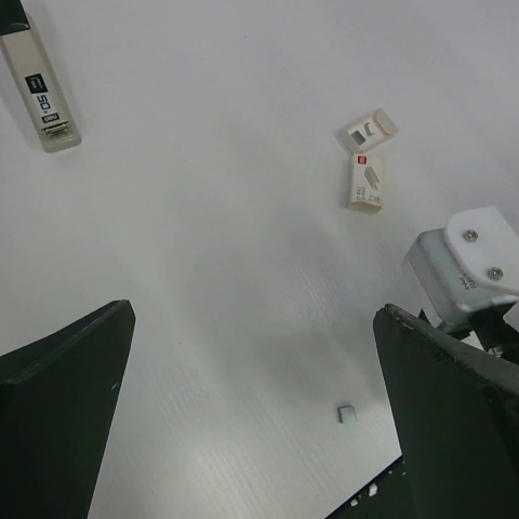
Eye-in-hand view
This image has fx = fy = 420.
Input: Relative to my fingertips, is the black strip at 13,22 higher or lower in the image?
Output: Higher.
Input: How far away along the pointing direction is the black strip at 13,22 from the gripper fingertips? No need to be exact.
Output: ~28 centimetres.
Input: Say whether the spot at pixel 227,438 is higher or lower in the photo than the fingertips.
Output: Lower.
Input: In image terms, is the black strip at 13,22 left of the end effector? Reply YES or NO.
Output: YES.
